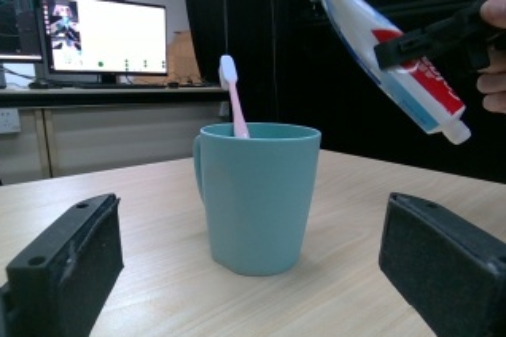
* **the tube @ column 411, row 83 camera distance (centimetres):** 31
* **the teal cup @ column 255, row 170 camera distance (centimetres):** 22
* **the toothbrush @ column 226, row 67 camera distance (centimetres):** 30
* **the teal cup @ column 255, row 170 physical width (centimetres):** 8
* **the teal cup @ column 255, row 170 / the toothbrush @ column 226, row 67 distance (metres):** 0.13
